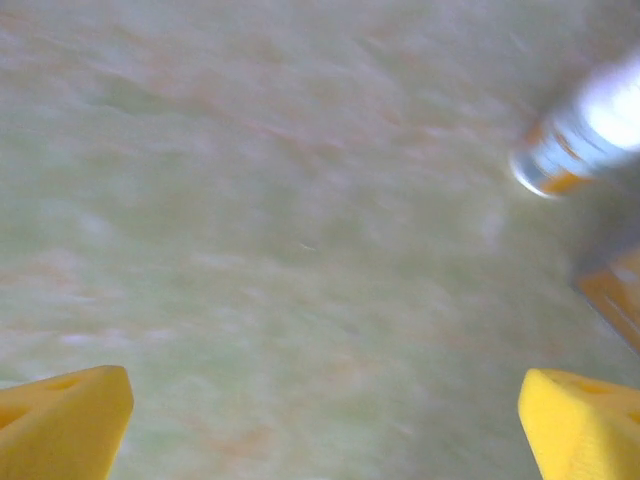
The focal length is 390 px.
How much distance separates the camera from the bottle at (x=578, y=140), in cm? approximately 23.1 cm
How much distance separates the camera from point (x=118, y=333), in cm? approximately 23.5 cm
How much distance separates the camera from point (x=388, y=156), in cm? approximately 28.4 cm
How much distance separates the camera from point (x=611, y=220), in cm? approximately 28.5 cm
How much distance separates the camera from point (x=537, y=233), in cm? approximately 27.7 cm
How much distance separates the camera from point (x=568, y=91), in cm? approximately 31.4 cm
